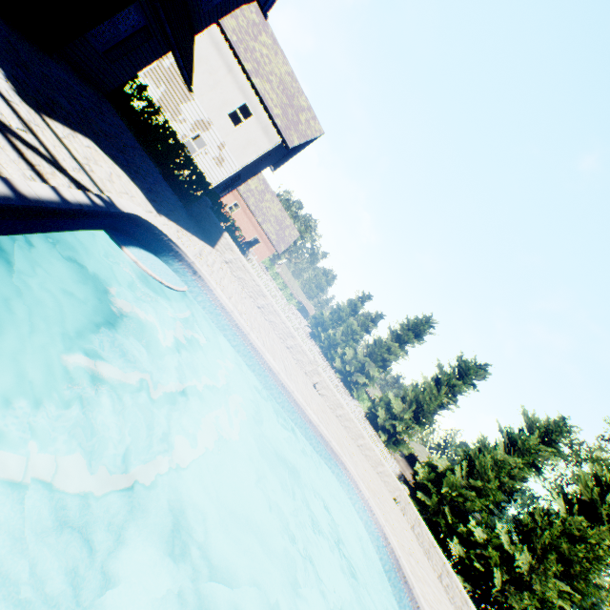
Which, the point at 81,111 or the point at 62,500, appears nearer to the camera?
the point at 62,500

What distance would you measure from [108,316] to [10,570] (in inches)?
139

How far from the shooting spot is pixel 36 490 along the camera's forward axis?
4035 mm

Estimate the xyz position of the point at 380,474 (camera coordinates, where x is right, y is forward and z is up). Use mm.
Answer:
(4550, 18312, -10158)

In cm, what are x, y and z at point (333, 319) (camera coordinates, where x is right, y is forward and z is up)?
(440, 4775, -231)

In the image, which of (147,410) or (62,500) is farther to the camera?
(147,410)

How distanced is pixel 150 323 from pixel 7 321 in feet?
8.93

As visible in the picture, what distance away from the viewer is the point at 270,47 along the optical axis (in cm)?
2189

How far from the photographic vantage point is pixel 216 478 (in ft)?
25.8

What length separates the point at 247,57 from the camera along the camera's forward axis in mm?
19094

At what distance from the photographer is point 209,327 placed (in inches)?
353

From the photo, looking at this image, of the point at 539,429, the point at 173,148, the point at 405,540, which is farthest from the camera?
the point at 539,429

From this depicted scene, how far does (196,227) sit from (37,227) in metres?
8.86

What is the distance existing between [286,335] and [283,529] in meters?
7.66

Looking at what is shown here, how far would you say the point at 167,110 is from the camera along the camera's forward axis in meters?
18.6

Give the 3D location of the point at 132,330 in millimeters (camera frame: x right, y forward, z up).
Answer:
(-3436, 6059, -502)

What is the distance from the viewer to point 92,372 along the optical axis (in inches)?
203

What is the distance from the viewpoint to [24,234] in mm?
3855

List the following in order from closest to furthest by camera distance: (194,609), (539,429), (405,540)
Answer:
(194,609) < (405,540) < (539,429)

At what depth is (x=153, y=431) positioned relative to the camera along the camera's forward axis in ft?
21.0

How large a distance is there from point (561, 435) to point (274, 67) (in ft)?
102

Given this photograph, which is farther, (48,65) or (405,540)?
(405,540)

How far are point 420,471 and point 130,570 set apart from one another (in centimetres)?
2069
